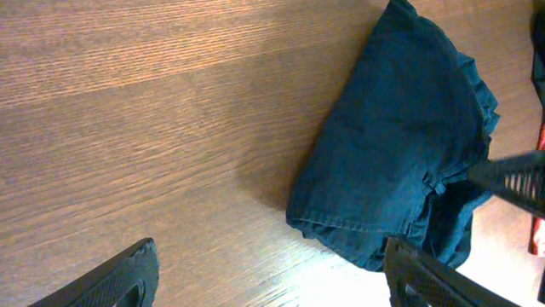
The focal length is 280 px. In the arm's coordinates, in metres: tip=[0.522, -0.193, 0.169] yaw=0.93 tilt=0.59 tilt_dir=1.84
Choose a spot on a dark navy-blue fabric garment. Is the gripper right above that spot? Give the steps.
Dark navy-blue fabric garment: pixel (383, 187)
Where the gripper would land: (201, 188)
Gap right in the picture ≈ 0.163 m
Gap up in the picture ≈ 0.003 m
Picture right, in the arm's axes = (cos(yaw), sin(yaw)) = (cos(0.93), sin(0.93)) = (0.598, 0.802)
Picture up, in the arm's axes = (-sin(yaw), cos(yaw)) = (-0.802, 0.598)
Move = gap right × picture right + gap up × picture up = 0.163 × (0.598, 0.802) + 0.003 × (-0.802, 0.598) = (0.095, 0.133) m
Target = tip + move = (0.522, -0.193) + (0.095, 0.133) = (0.617, -0.060) m
Length of the move = √(0.095² + 0.133²) = 0.163 m
Lined up (within 0.02 m)? 0.163 ≥ 0.02, so no
